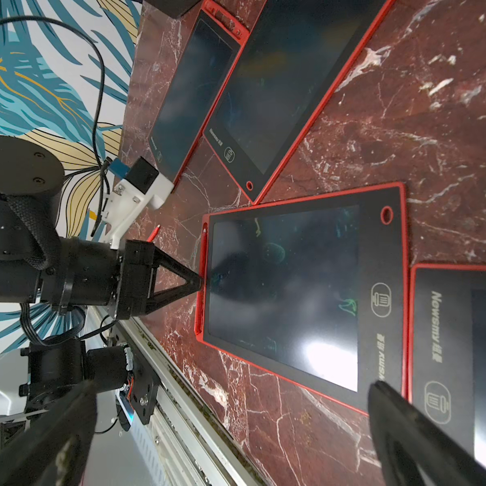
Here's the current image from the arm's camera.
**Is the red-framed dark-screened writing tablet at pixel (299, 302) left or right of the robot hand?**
It's right for the red-framed dark-screened writing tablet at pixel (299, 302).

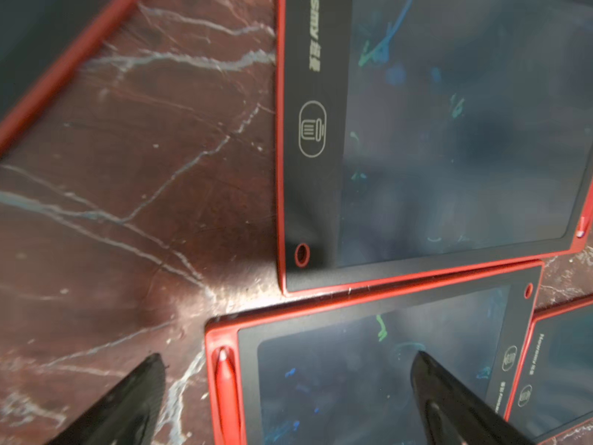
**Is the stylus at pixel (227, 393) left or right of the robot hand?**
It's left for the stylus at pixel (227, 393).

